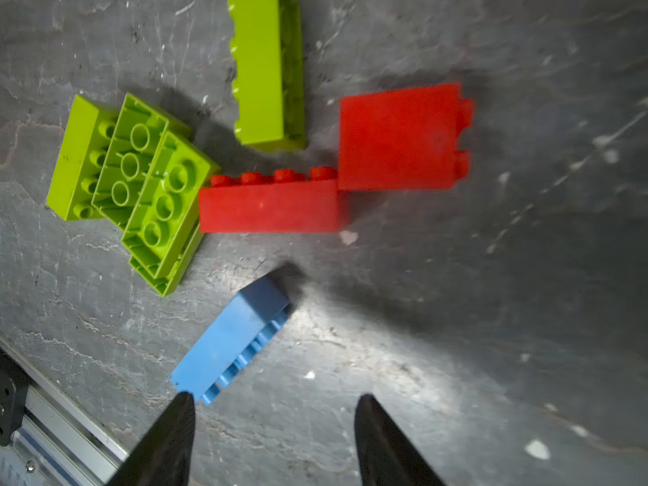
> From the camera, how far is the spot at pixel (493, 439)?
It's roughly 142 millimetres from the lens.
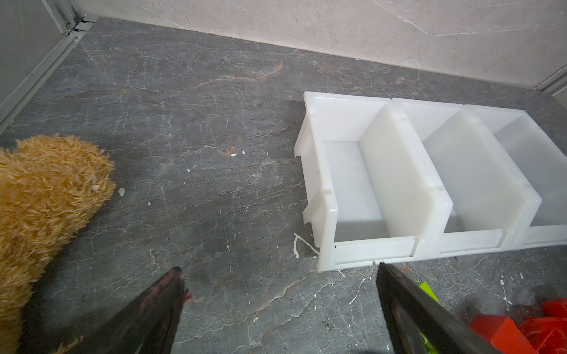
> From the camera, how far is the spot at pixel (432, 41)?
It's roughly 443 millimetres from the lens.
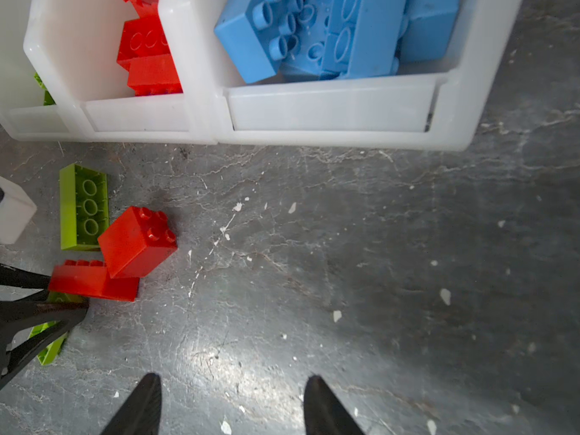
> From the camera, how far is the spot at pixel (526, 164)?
It's roughly 148 millimetres from the lens.
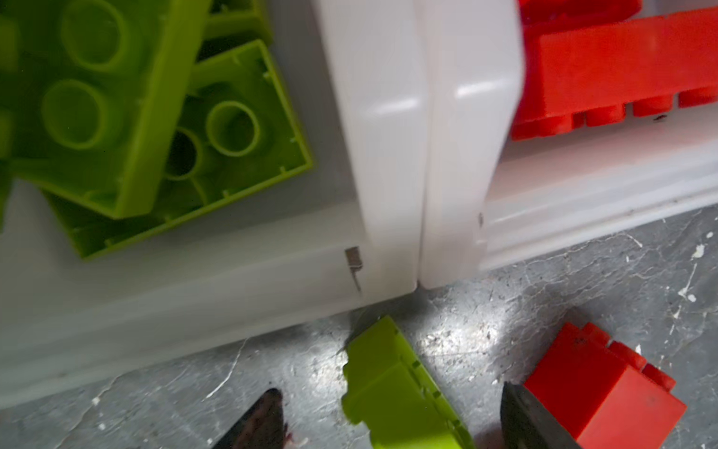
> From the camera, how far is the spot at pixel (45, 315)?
It's roughly 74 millimetres from the lens.
